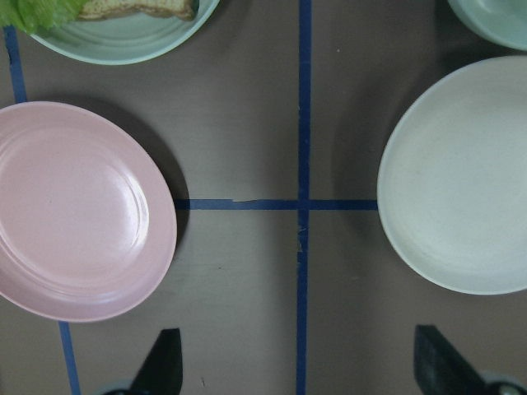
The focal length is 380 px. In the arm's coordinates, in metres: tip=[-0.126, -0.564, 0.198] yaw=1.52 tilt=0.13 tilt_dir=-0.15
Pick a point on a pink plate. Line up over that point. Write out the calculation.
Pink plate: at (88, 213)
Where the gripper would land: (283, 211)
Gap right in the picture: about -0.178 m
Gap up in the picture: about 0.002 m
Picture right, in the arm's axes = (cos(yaw), sin(yaw)) = (cos(1.52), sin(1.52)) = (0.051, 0.999)
Picture up, in the arm's axes = (-sin(yaw), cos(yaw)) = (-0.999, 0.051)
Move = gap right * picture right + gap up * picture up = -0.178 * (0.051, 0.999) + 0.002 * (-0.999, 0.051) = (-0.011, -0.178) m
New position = tip + move = (-0.126, -0.564) + (-0.011, -0.178) = (-0.137, -0.742) m
Length of the move = sqrt((-0.011)^2 + (-0.178)^2) = 0.178 m
Lined up to begin with (within 0.02 m)? 0.178 >= 0.02, so no
